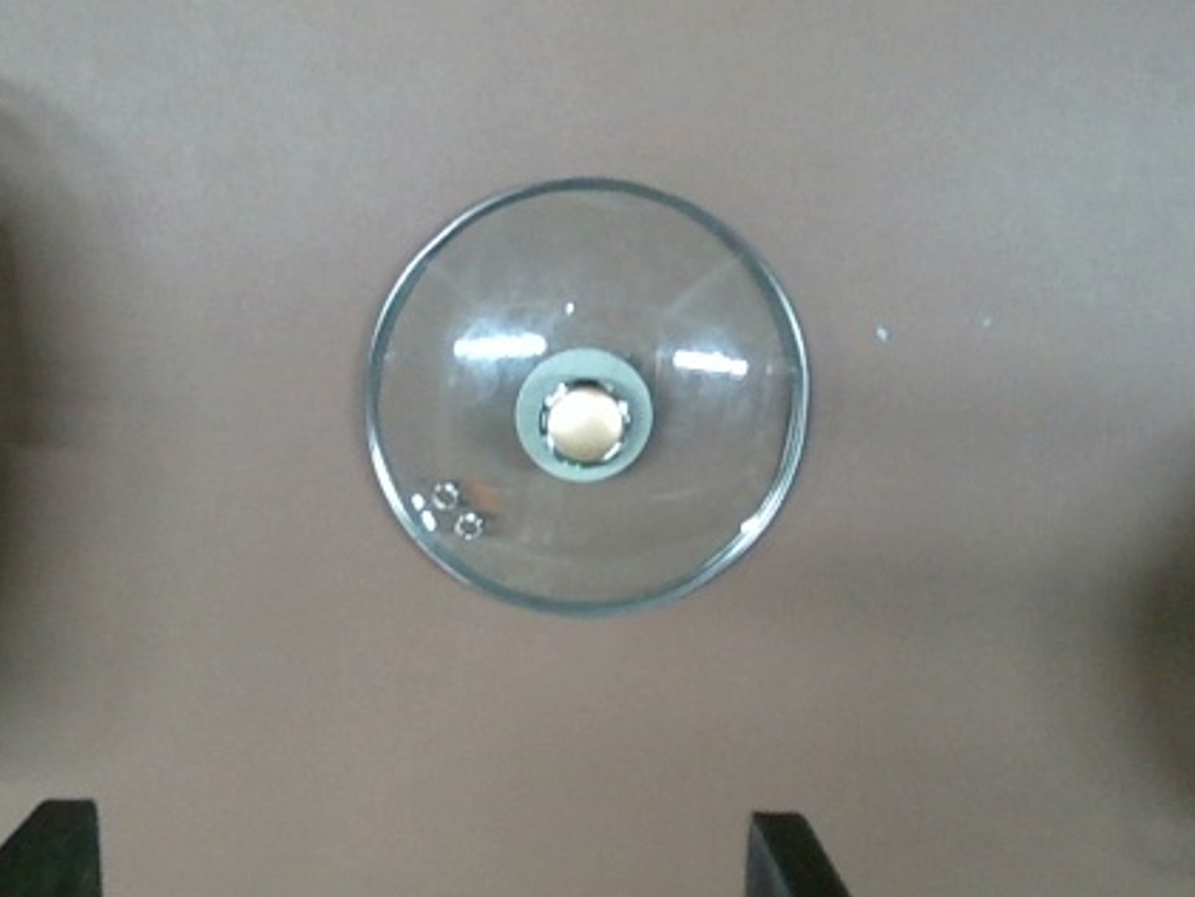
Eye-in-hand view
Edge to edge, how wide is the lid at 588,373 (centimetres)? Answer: 24.0 centimetres.
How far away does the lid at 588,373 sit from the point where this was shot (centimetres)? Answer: 55.6 centimetres.
